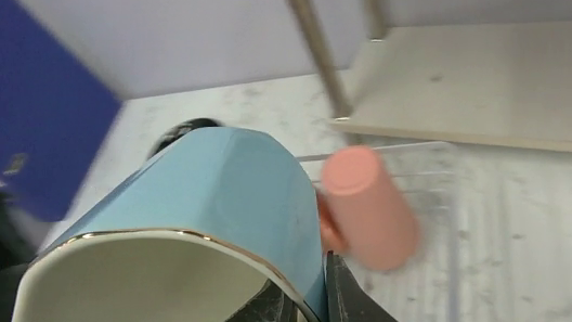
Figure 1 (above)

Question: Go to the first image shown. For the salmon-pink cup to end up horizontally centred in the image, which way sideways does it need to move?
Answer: left

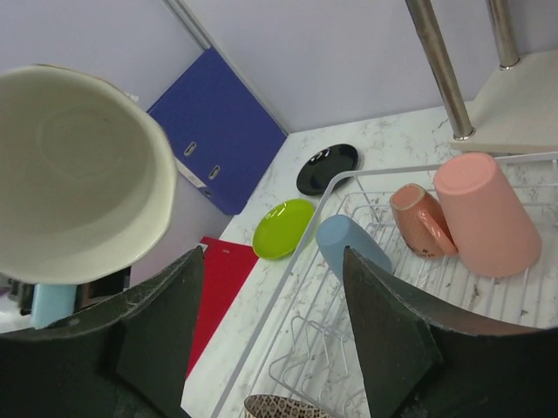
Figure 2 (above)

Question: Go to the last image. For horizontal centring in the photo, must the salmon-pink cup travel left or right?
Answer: left

